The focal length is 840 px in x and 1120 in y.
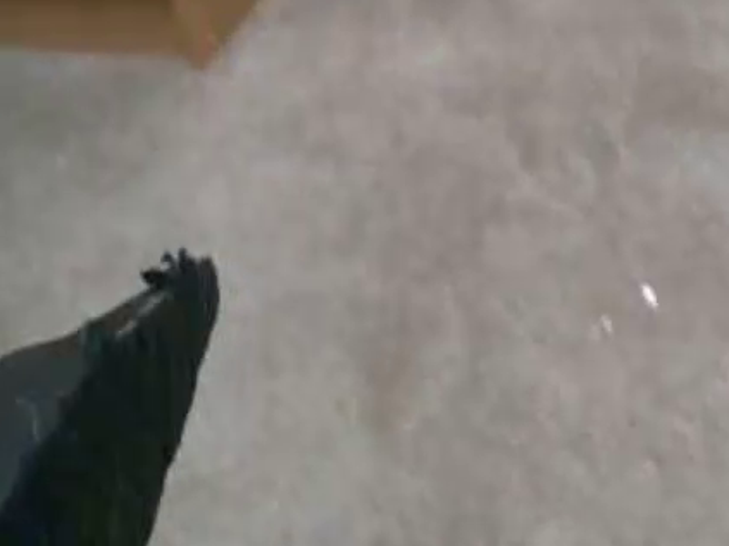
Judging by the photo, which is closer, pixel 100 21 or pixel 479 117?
pixel 479 117

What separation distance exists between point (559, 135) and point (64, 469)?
0.489m

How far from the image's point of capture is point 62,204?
0.628 meters

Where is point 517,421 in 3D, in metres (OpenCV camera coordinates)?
(0.077, 0.055, 0.409)

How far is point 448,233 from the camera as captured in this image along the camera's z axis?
1.674ft

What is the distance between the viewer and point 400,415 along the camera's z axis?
432 millimetres

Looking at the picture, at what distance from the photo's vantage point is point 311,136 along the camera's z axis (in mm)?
609

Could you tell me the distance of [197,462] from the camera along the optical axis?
448 mm

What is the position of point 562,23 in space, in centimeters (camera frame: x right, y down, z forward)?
(15.2, -14.3, 62.7)

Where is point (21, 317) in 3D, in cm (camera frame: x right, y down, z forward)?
(-20.9, 2.1, 55.8)

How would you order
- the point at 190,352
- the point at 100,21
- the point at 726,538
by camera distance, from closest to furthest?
the point at 190,352 < the point at 726,538 < the point at 100,21

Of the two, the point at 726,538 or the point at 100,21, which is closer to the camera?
the point at 726,538

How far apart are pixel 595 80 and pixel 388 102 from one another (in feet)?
0.489

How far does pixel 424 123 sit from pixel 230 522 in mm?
263

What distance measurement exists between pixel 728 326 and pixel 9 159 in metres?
0.537

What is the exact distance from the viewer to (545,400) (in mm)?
413

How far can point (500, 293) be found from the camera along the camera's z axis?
46.8 centimetres

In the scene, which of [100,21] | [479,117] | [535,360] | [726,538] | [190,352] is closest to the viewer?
[190,352]

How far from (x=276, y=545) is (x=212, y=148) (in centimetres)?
28.6

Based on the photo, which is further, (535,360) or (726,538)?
(535,360)

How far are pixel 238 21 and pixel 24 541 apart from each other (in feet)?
2.254

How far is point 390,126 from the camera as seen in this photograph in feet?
1.953

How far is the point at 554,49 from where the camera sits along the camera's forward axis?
61.0 cm
